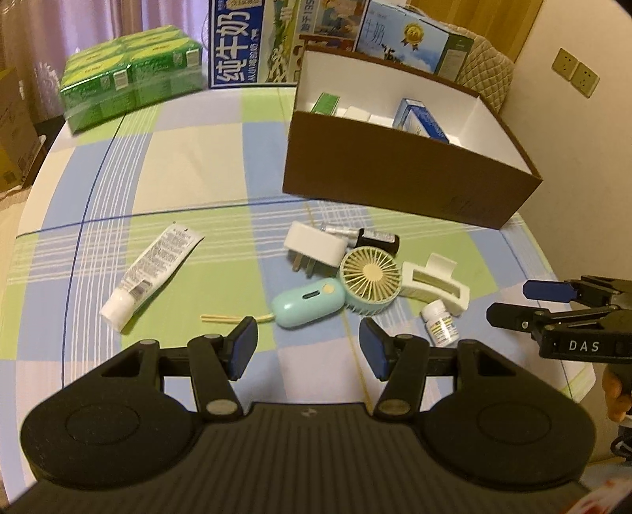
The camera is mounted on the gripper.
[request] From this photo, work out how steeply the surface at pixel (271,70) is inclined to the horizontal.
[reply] Approximately 89°
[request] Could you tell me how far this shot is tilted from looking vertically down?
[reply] Approximately 34°
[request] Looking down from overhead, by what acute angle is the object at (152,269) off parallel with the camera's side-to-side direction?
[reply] Approximately 67°
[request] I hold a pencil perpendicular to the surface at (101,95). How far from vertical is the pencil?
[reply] Approximately 90°
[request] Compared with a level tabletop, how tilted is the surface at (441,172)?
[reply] Approximately 89°
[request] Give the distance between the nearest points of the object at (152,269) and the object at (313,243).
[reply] Approximately 9.3 cm
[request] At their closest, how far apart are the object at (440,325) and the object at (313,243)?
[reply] Approximately 10.0 cm
